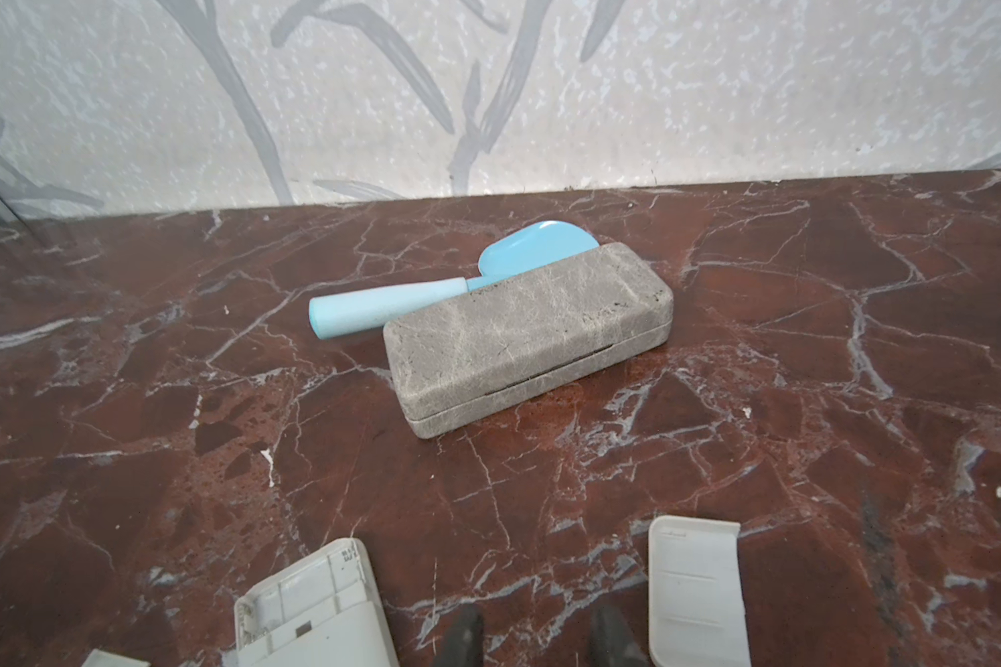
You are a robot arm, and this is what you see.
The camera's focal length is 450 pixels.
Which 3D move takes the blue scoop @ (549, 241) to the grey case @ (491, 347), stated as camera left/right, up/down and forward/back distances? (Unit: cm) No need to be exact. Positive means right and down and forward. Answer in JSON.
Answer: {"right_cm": -3, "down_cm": 8, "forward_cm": -9}
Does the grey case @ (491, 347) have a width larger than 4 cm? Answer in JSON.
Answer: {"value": true}
